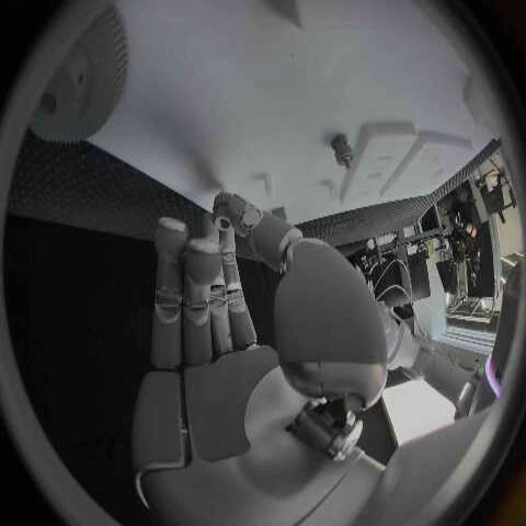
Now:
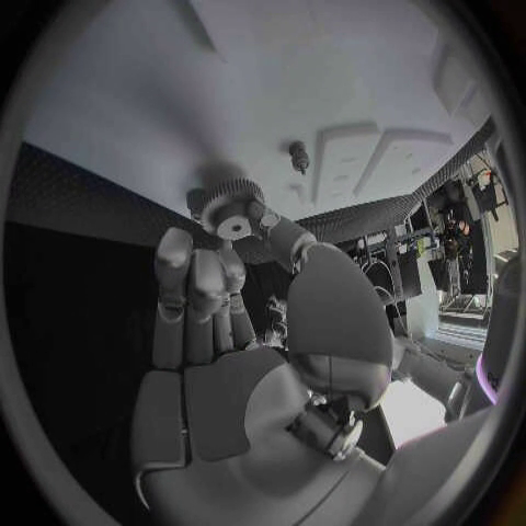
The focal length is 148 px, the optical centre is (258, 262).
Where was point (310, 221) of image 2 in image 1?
[330, 220]
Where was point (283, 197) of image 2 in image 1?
[312, 193]
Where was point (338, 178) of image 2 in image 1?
[370, 176]
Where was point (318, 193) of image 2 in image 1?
[347, 190]
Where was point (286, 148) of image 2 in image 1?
[329, 141]
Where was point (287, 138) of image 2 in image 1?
[331, 131]
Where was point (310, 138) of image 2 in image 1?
[354, 133]
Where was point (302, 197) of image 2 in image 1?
[333, 194]
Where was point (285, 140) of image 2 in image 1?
[329, 133]
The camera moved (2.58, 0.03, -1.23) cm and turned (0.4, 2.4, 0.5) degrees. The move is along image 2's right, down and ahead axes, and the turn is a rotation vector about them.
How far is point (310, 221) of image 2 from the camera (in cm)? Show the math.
In image 1: (330, 220)
Lens distortion: too large to triangulate
Depth ~ 28.6 cm
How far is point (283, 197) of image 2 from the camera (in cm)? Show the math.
In image 1: (312, 193)
Lens distortion: too large to triangulate
Depth ~ 17.7 cm
